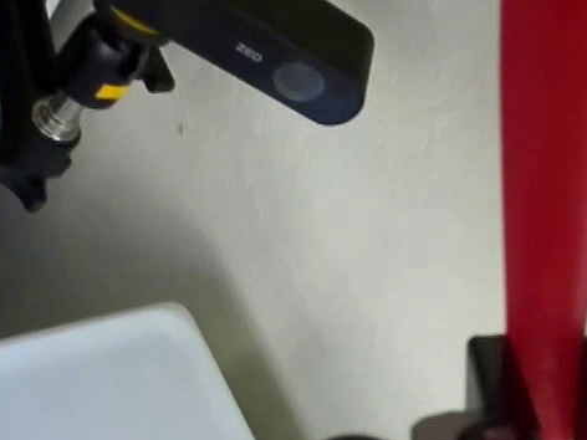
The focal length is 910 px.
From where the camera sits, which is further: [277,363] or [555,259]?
[277,363]

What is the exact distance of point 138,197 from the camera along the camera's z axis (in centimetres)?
65.1

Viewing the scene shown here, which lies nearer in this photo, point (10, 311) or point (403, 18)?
point (403, 18)

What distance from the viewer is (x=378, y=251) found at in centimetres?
51.8

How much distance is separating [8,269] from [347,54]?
0.503 meters

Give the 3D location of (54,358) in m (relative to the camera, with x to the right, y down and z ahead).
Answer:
(-0.119, 0.070, 0.466)

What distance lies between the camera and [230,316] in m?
0.605

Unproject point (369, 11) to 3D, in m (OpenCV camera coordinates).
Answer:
(0.042, -0.112, 0.504)

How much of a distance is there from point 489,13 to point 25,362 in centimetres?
28.6

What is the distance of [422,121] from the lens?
489mm

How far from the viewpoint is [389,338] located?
0.520 m

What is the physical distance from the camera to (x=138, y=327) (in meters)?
0.508

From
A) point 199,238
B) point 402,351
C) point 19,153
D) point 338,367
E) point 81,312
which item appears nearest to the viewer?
point 19,153

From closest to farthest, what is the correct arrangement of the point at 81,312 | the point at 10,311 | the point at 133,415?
the point at 133,415, the point at 81,312, the point at 10,311

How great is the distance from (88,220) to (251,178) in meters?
0.171

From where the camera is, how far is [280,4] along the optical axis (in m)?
0.341

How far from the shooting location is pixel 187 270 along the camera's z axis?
2.059ft

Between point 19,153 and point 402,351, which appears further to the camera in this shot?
point 402,351

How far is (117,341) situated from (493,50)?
0.811 ft

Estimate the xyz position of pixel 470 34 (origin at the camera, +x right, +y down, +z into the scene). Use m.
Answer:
(0.090, -0.093, 0.465)

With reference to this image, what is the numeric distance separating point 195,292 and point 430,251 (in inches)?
7.65

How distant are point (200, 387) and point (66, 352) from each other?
0.259ft

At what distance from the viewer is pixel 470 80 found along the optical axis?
18.40 inches
